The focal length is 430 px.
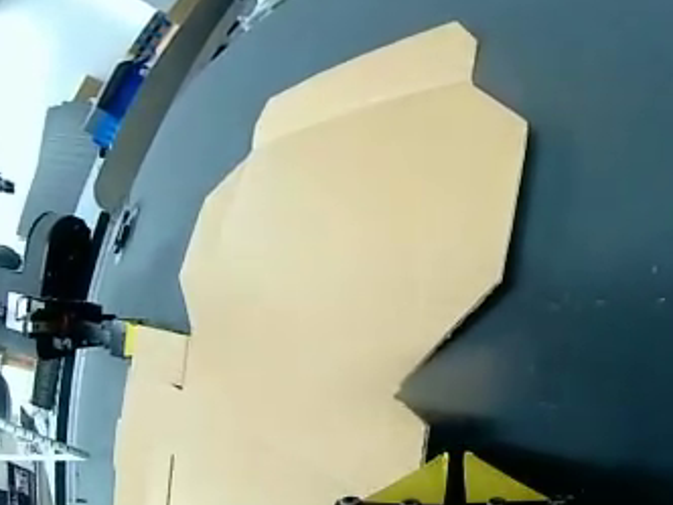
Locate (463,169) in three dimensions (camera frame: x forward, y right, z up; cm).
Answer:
(15.6, 4.7, 3.3)

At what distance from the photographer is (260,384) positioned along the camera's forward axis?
20.5 centimetres

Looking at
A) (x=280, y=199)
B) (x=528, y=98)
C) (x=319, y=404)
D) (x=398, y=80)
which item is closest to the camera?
(x=528, y=98)

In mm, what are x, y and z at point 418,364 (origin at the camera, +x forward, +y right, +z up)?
(139, 27, -38)

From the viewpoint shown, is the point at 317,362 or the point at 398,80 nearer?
the point at 317,362

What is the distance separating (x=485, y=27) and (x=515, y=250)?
0.417ft

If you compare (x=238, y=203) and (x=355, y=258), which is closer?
(x=355, y=258)

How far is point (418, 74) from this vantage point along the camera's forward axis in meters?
0.20

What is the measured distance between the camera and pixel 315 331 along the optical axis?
186 mm

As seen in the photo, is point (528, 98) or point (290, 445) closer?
point (528, 98)

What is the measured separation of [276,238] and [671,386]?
0.20m

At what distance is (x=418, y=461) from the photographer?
0.12 m

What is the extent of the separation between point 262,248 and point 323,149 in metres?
0.07

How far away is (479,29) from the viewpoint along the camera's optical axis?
0.610 feet

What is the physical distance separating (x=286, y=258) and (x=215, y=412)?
9.9 cm

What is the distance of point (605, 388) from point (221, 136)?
390 millimetres

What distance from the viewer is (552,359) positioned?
0.10 meters

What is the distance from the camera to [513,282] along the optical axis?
123mm

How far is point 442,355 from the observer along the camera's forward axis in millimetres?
133

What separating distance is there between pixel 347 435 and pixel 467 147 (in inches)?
4.74

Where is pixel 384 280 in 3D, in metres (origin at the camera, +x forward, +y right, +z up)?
(0.165, 0.018, -0.011)

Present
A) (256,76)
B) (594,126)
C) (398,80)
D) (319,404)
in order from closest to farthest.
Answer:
1. (594,126)
2. (319,404)
3. (398,80)
4. (256,76)

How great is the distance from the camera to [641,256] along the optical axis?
0.10 meters
